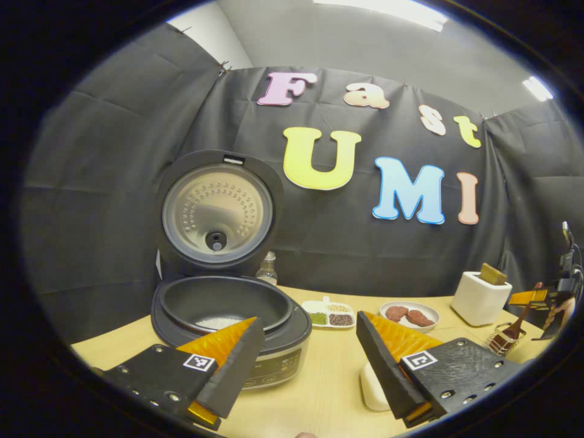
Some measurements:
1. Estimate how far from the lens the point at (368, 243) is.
77.6 cm
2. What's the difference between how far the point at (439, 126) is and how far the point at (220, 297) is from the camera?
37.4 cm
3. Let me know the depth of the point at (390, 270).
76.1 cm
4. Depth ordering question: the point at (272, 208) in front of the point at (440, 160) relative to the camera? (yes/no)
Yes
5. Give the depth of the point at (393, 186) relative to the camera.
77.0 cm
